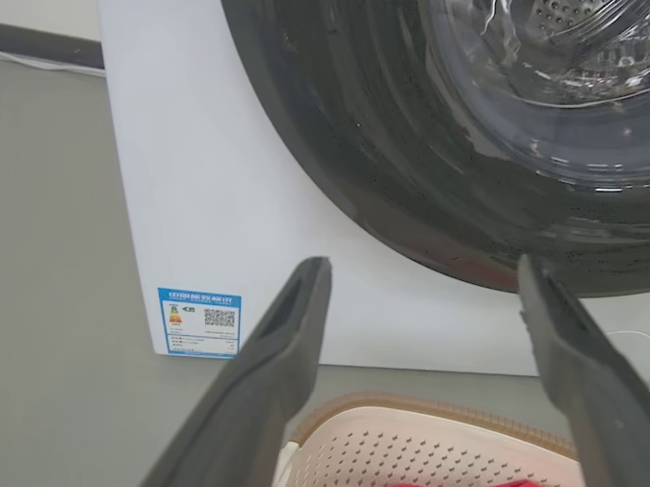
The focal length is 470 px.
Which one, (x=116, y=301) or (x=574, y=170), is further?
(x=116, y=301)

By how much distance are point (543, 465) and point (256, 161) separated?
0.345 meters

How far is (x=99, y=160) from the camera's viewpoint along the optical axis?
0.765 metres

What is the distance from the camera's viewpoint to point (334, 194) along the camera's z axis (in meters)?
0.323

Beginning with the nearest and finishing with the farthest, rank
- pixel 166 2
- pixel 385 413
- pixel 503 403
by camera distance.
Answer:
pixel 166 2
pixel 385 413
pixel 503 403

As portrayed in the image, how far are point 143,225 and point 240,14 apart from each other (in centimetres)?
19.0

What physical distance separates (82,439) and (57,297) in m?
0.176

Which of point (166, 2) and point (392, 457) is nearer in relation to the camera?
point (166, 2)

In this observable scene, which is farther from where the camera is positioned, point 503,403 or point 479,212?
point 503,403

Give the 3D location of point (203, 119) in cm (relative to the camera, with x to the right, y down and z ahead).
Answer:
(-7.3, -7.6, 31.1)

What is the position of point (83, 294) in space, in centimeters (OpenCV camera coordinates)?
(-26.9, 5.7, 60.5)

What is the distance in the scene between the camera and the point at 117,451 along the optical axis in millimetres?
487

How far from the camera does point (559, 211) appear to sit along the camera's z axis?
33.2 centimetres

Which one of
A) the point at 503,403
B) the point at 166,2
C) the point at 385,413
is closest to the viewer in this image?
the point at 166,2

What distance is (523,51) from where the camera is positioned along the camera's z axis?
293 mm

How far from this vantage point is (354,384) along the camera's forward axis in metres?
0.543

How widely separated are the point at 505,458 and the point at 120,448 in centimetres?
35.5

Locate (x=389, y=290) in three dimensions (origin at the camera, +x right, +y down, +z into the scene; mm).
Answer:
(58, 42, 432)

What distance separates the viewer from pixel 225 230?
0.379 meters

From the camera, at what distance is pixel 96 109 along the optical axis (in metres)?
0.847

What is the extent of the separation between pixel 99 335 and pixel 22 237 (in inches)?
7.04

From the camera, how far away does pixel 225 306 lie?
17.44 inches

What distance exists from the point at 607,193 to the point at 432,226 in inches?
5.45
